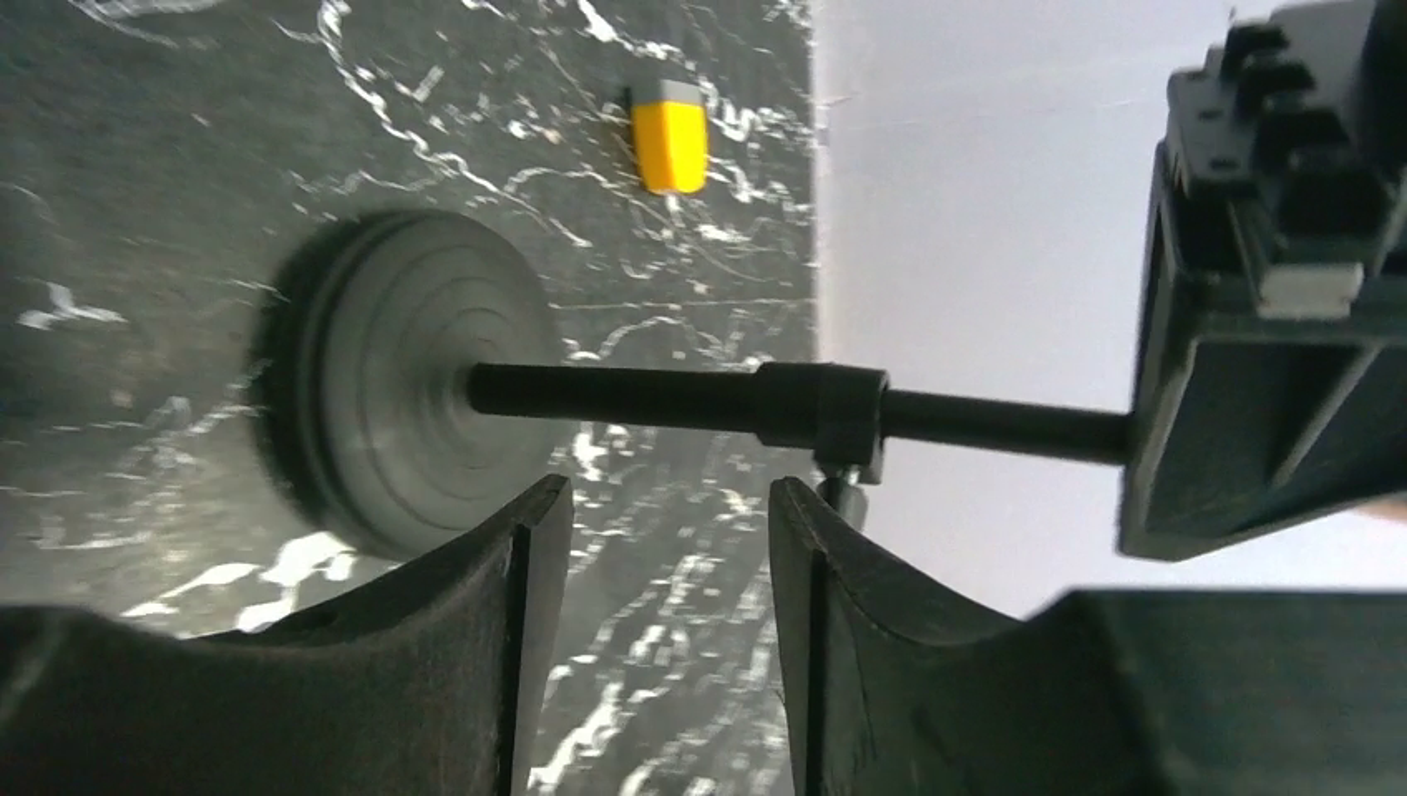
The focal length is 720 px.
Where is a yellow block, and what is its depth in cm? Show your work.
Location: (666, 103)
Endpoints: (667, 81), (671, 191)
Span in the image = sqrt((671 - 667)^2 + (191 - 81)^2) = 110 px
Real span ≈ 5.0 cm
Depth = focal length * real span / span in the image = 720 * 5.0 / 110 = 32.7 cm
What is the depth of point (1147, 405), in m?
0.123
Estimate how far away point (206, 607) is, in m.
0.172
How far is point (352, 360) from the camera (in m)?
0.192
